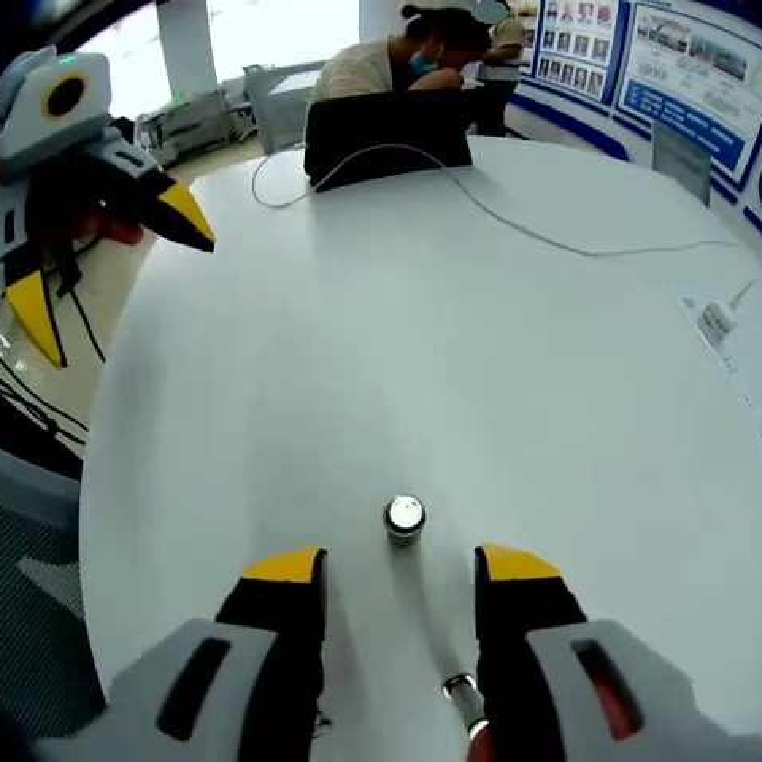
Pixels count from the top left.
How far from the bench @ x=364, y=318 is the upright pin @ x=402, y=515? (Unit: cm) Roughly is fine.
Roughly 16 cm.

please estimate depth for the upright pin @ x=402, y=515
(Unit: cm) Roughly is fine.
Roughly 11 cm.

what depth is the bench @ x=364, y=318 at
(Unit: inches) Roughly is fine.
Roughly 9 in.

